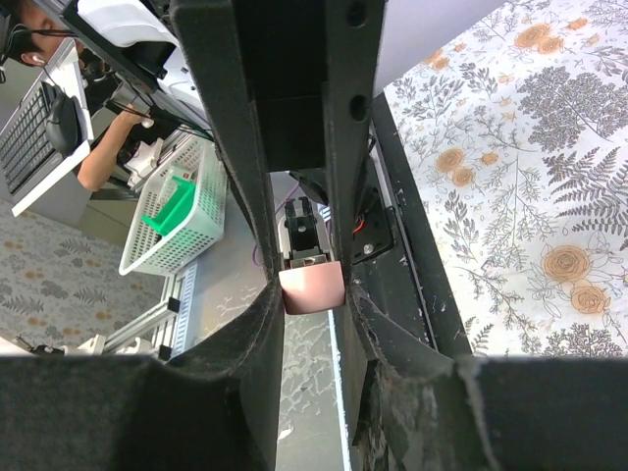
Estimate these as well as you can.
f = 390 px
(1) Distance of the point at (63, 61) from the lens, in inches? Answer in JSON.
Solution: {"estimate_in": 25.5}
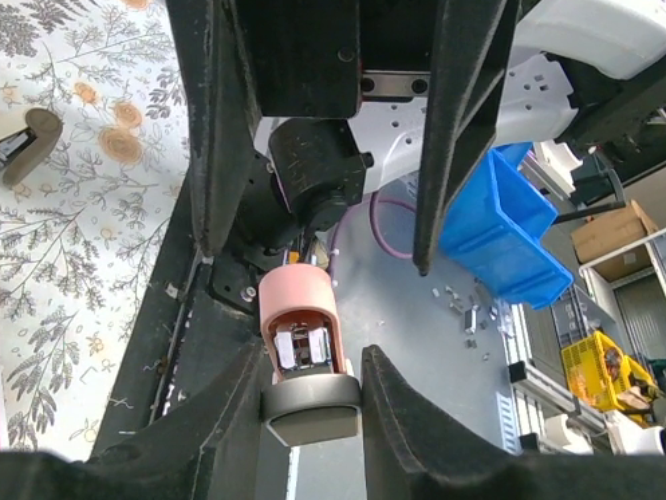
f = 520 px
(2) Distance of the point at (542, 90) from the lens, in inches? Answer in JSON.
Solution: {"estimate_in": 17.8}
